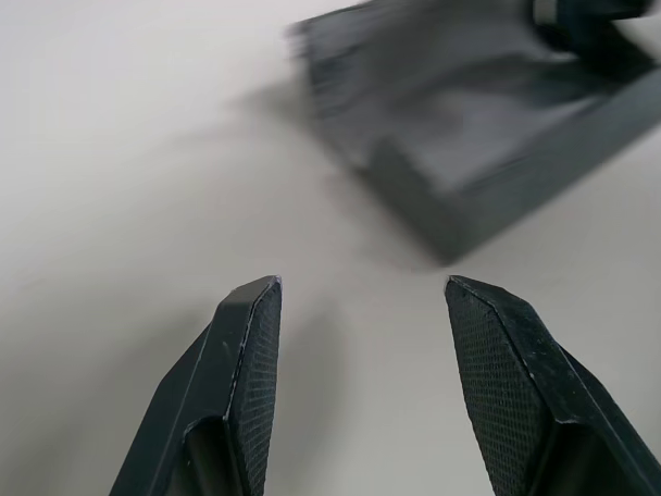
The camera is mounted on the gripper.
The z-distance from the camera to point (236, 494) is 6.4 centimeters.
The camera is separated from point (376, 262) by 15.9 centimeters.
Along the camera's viewing axis, point (281, 124) is 19.5 centimeters out.
